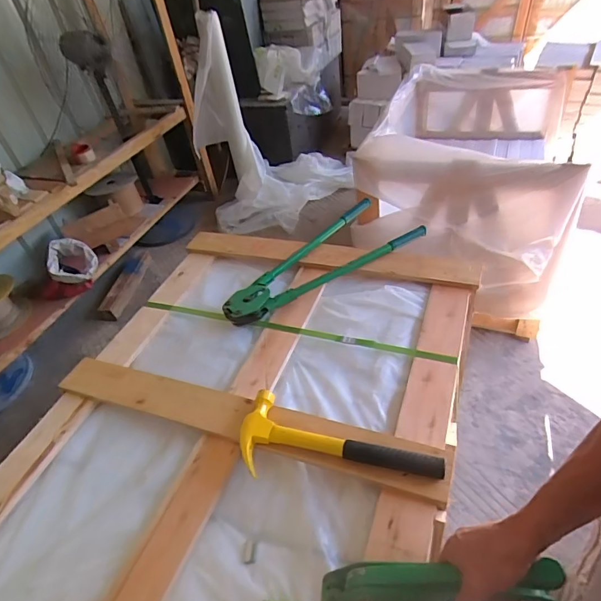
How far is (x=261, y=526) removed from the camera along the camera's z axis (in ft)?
2.06

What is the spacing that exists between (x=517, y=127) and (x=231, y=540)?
247.8cm

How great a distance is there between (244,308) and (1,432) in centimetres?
163.8

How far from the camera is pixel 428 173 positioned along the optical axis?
1.54 meters

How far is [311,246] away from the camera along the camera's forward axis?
3.472 feet

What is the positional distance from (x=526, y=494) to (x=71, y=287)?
212.1cm

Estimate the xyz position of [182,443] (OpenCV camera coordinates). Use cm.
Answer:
(-20.5, 24.9, 73.5)

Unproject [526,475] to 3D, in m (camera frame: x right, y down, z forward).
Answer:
(0.747, 0.579, 1.363)

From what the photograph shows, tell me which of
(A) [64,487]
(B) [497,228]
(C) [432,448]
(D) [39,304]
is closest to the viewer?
(C) [432,448]

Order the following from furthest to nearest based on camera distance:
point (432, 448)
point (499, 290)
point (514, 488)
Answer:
point (499, 290) → point (514, 488) → point (432, 448)

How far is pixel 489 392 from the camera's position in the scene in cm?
162.8

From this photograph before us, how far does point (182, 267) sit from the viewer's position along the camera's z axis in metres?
1.16

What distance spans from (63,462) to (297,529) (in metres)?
0.46

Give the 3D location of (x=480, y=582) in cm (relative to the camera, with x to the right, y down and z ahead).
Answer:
(19.2, 30.1, 43.8)

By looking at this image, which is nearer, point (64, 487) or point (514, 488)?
point (64, 487)

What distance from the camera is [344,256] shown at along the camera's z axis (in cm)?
105.2

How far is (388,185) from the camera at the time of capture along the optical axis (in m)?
1.59

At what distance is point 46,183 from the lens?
216.7cm

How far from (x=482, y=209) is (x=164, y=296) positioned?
1093 mm

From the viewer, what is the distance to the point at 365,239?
1819 mm

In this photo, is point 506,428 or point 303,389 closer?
point 303,389

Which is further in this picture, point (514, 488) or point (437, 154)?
point (437, 154)

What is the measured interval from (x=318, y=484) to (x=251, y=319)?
1.301 feet
